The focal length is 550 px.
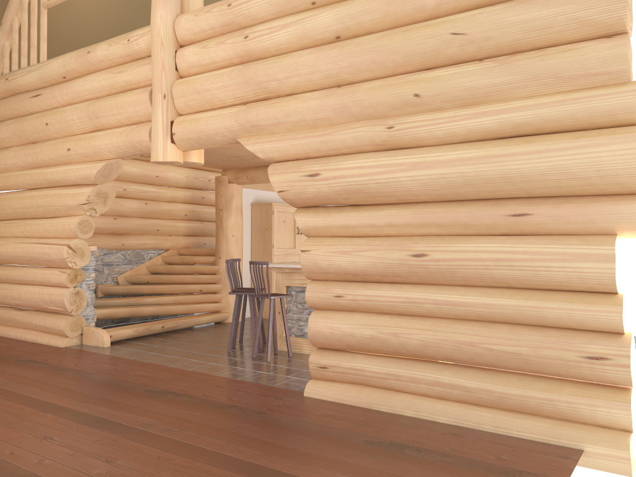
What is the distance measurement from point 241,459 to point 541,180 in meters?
3.16

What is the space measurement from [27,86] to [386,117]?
6787mm

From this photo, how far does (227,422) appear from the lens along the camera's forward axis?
4780 mm

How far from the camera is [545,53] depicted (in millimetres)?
4478

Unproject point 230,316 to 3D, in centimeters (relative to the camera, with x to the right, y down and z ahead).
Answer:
(-174, 154, 1090)

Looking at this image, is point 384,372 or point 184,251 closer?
point 384,372

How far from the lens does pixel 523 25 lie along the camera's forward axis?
4.54 metres

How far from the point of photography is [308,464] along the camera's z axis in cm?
388

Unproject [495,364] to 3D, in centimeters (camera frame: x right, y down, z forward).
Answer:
(150, 107, 466)

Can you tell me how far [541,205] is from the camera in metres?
4.54

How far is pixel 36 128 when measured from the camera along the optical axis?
8758 millimetres

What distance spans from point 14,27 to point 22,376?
21.0 ft

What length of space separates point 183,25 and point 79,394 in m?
4.51

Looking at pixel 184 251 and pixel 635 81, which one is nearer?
pixel 635 81

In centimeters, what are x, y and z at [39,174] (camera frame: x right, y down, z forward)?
(-442, -101, 874)

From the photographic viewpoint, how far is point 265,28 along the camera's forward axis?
20.3 feet

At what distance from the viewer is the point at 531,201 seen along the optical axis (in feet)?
15.1

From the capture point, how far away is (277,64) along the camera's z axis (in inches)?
236

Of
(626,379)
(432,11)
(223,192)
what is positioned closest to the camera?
(626,379)

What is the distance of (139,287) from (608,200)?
829 cm

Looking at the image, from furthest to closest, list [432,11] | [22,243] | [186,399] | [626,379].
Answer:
[22,243] → [186,399] → [432,11] → [626,379]

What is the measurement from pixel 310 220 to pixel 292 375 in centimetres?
195

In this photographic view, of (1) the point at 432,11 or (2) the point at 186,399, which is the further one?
(2) the point at 186,399
